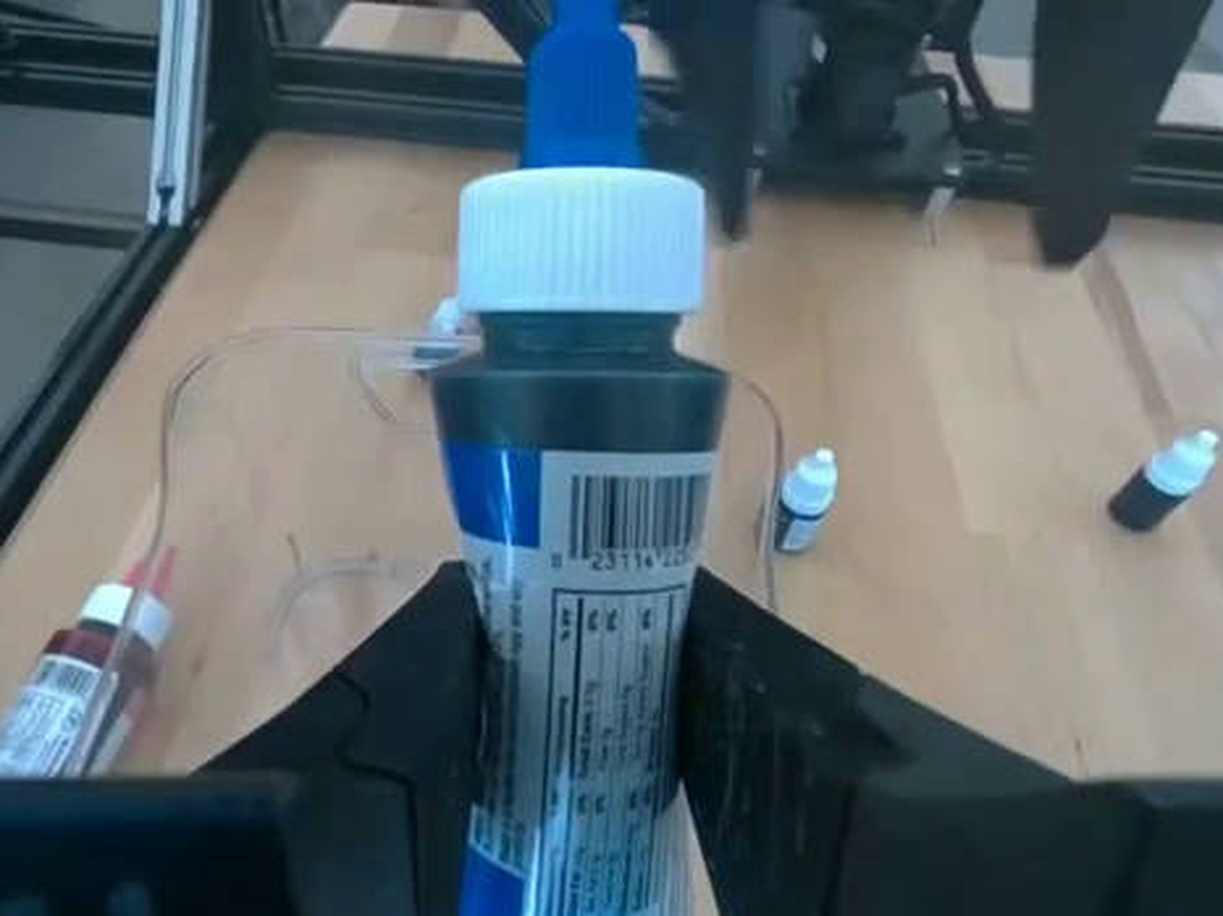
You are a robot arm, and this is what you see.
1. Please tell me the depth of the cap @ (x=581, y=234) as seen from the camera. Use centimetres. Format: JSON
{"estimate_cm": 8.5}
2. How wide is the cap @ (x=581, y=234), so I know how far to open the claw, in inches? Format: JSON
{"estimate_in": 0.6}
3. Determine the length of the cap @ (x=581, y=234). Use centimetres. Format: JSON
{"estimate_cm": 2.6}
